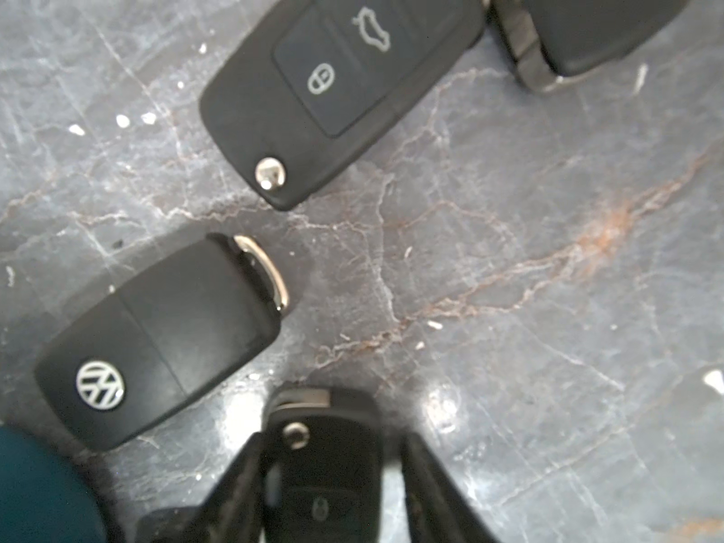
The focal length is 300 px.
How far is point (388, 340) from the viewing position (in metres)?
0.090

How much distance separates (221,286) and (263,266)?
0.011 metres

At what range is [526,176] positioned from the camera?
8.4 cm

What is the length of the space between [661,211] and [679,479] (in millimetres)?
79

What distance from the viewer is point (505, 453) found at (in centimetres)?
9.9

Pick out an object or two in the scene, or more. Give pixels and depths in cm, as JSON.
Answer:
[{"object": "key", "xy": [324, 470], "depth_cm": 7.9}]

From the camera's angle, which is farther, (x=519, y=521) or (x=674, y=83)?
(x=519, y=521)

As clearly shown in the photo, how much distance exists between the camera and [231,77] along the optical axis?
6.1 centimetres

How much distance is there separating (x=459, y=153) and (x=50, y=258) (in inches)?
4.62

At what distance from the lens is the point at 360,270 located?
0.282ft

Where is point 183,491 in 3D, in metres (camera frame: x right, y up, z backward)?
(-0.059, -0.068, -0.095)

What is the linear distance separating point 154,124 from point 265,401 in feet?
0.259

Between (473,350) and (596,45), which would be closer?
(596,45)

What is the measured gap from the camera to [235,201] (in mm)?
81

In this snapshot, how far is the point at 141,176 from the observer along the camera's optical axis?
7.8 cm

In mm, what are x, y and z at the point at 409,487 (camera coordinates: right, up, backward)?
(13, -56, -86)

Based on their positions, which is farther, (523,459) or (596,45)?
(523,459)

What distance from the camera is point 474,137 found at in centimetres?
8.2
